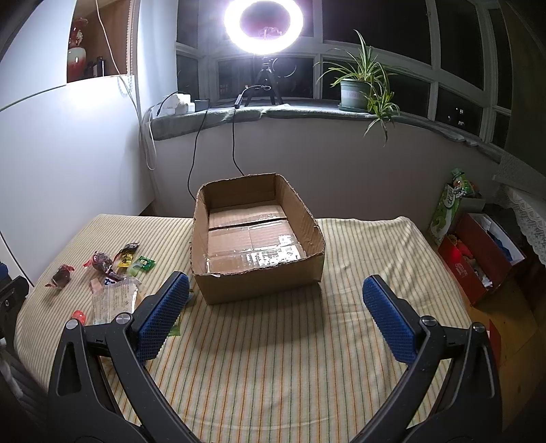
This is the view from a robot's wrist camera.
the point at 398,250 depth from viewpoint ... 31.8 centimeters
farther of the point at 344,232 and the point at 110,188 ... The point at 110,188
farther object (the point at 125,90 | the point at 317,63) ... The point at 317,63
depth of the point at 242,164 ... 66.4 centimeters
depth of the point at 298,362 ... 18.3 centimeters
